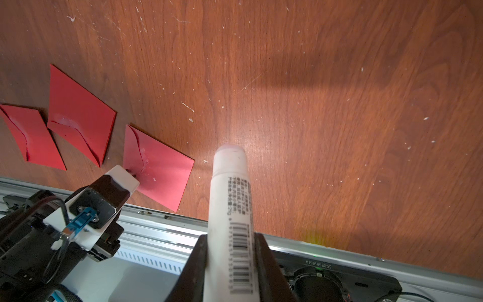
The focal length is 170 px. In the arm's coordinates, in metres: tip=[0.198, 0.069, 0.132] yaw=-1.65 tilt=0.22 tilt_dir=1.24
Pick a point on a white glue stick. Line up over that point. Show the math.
White glue stick: at (230, 271)
Spot straight below the gripper: (255, 151)
Offset right in the picture ≈ 0.003 m
Offset up in the picture ≈ 0.016 m, after correcting for the viewing angle (in raw pixels, the point is below the landing spot)
Picture right, in the arm's axes = (cos(yaw), sin(yaw)) = (cos(-1.65), sin(-1.65)) = (-0.079, -0.997)
Picture up, in the arm's axes = (-sin(yaw), cos(yaw)) = (0.997, -0.079)
Move = offset right × picture right + offset up × picture up = 0.003 × (-0.079, -0.997) + 0.016 × (0.997, -0.079) = (0.016, -0.004) m
Goal = tip + move = (0.198, 0.069) + (0.016, -0.004) = (0.214, 0.065) m
Length of the move = √(0.016² + (-0.004)²) = 0.016 m
Lined up already (within 0.02 m)? 0.016 < 0.02, so yes
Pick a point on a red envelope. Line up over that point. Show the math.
Red envelope: at (160, 167)
Spot straight below the gripper: (255, 151)
Offset right in the picture ≈ -0.140 m
Offset up in the picture ≈ -0.040 m
Picture right, in the arm's axes = (cos(yaw), sin(yaw)) = (cos(-1.65), sin(-1.65)) = (-0.079, -0.997)
Picture up, in the arm's axes = (-sin(yaw), cos(yaw)) = (0.997, -0.079)
Move = offset right × picture right + offset up × picture up = -0.140 × (-0.079, -0.997) + (-0.040) × (0.997, -0.079) = (-0.029, 0.143) m
Goal = tip + move = (0.198, 0.069) + (-0.029, 0.143) = (0.169, 0.212) m
Length of the move = √((-0.029)² + 0.143²) = 0.146 m
Lined up already (within 0.02 m)? 0.146 ≥ 0.02, so no
